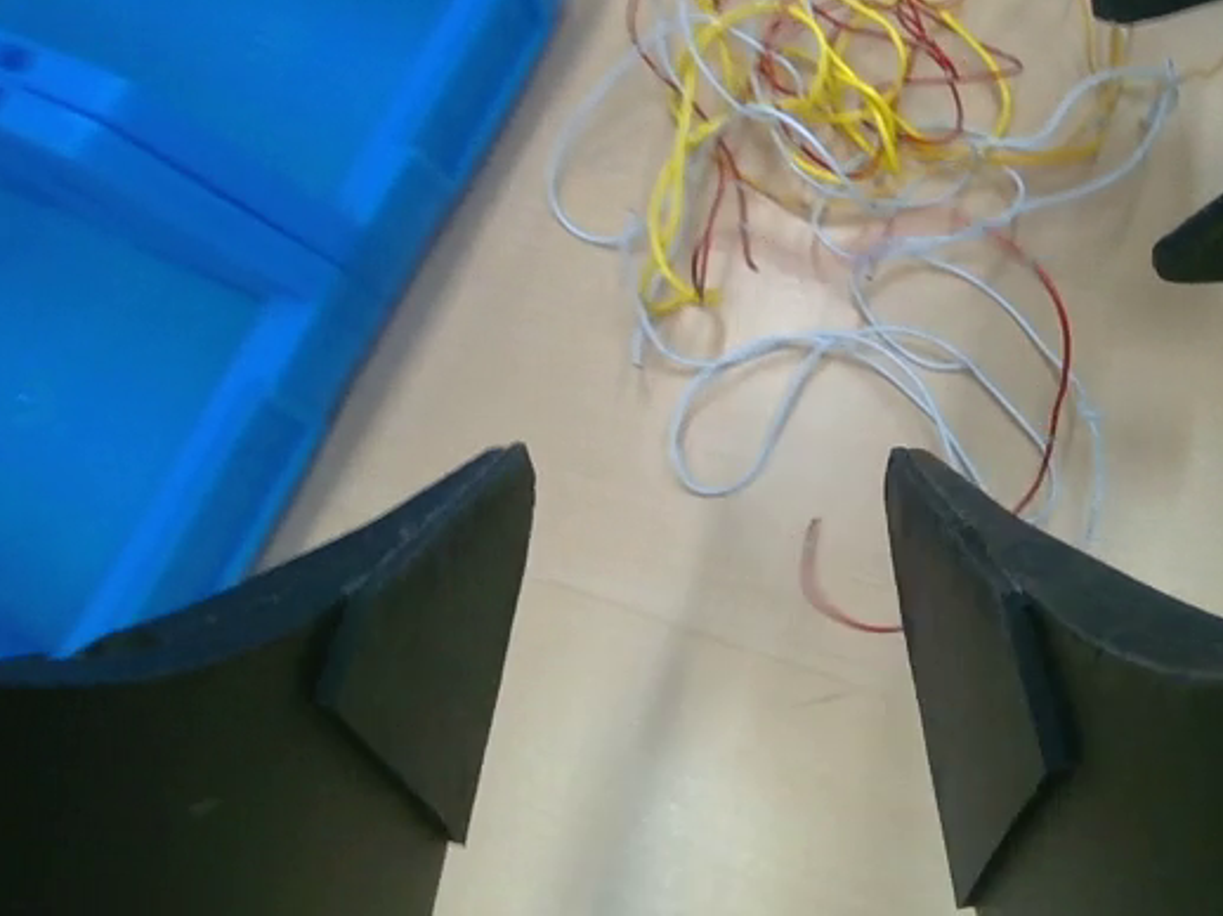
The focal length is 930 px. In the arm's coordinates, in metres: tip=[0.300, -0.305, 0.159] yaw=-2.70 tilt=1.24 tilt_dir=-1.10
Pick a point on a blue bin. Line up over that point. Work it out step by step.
Blue bin: at (272, 1)
Going straight down, the gripper lands at: (773, 574)
Gap right in the image: about -0.187 m
Gap up in the image: about 0.216 m
Image right, in the arm's axes = (cos(yaw), sin(yaw)) = (cos(-2.70), sin(-2.70)) = (-0.904, -0.427)
Image up, in the arm's axes = (-sin(yaw), cos(yaw)) = (0.427, -0.904)
Move = gap right * image right + gap up * image up = -0.187 * (-0.904, -0.427) + 0.216 * (0.427, -0.904) = (0.261, -0.115) m
Target = tip + move = (0.300, -0.305) + (0.261, -0.115) = (0.561, -0.420) m
Length of the move = sqrt(0.261^2 + (-0.115)^2) = 0.285 m
Lined up to begin with (within 0.02 m)? 0.285 >= 0.02, so no
